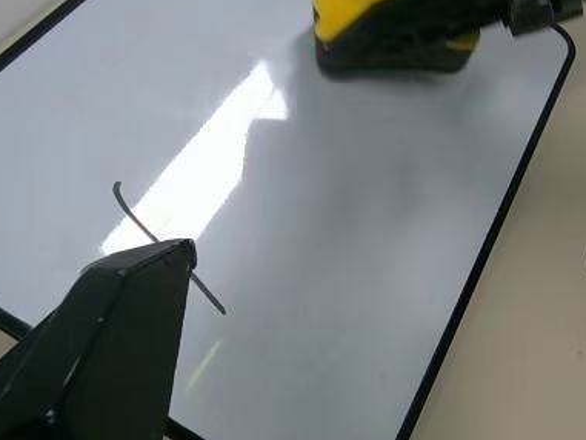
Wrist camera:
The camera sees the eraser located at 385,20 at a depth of 0.225 meters.
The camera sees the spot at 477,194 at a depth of 0.274 meters.
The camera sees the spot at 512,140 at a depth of 0.294 meters.
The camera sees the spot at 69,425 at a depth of 0.064 meters.
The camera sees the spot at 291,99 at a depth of 0.258 meters.
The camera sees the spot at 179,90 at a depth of 0.242 meters.
